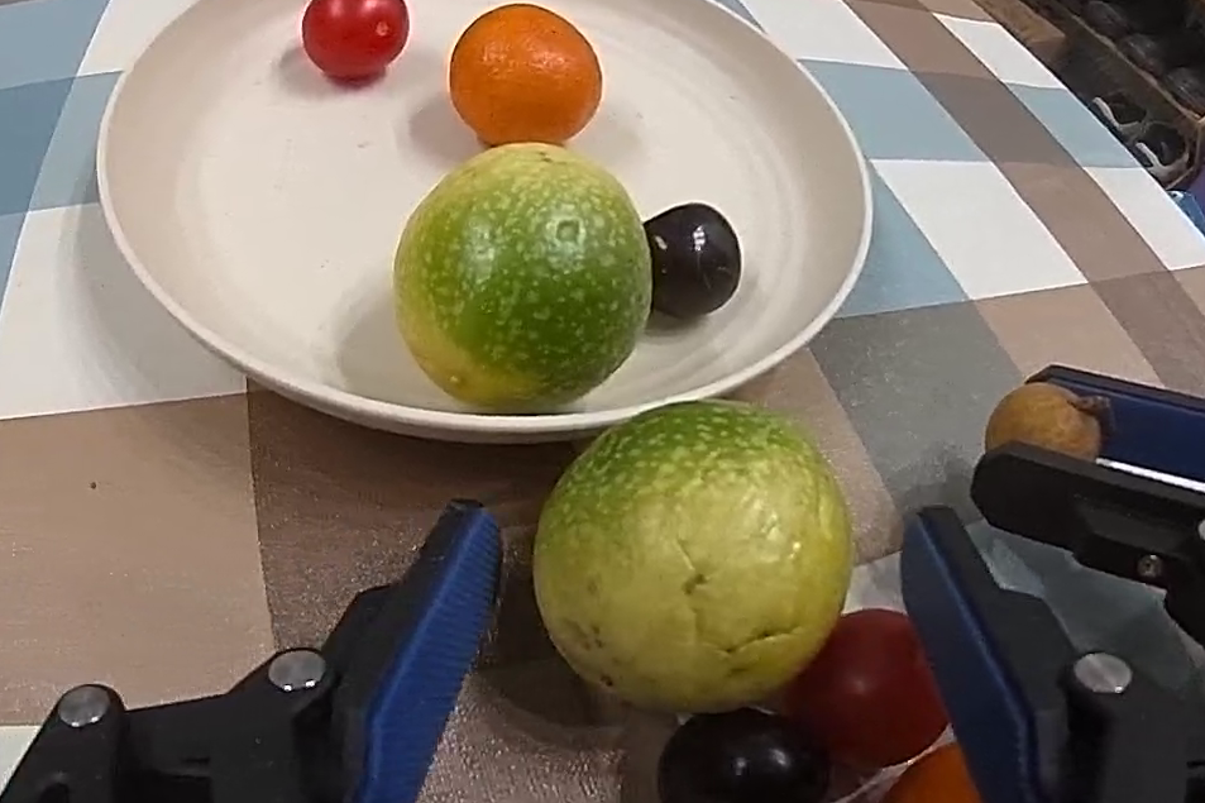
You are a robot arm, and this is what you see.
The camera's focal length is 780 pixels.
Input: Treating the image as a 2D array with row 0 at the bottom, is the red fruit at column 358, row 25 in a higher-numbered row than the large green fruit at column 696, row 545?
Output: yes
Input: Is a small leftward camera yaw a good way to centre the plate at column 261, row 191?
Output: yes
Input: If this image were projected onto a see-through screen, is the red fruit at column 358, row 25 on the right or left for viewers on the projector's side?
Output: left
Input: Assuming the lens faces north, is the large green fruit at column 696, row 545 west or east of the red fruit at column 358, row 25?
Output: east
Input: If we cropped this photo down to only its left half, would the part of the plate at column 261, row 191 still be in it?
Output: yes
